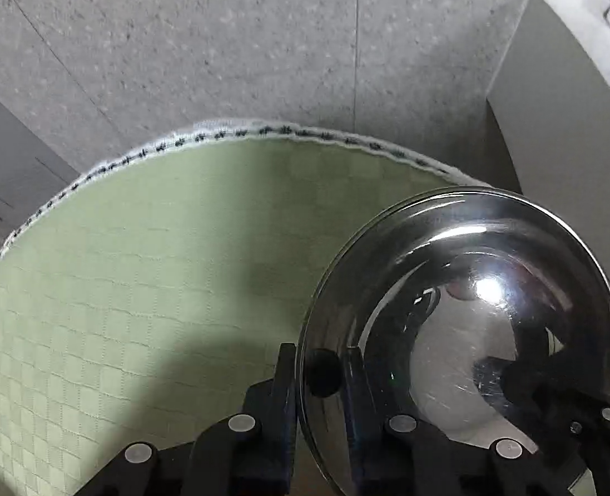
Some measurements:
Where in the image do you see the shiny steel bowl, and how far from the camera (in m)?
473,325, 0.150 m

More than 0.06 m between the camera and pixel 490,231?
Yes

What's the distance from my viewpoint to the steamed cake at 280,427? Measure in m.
No steamed cake in view

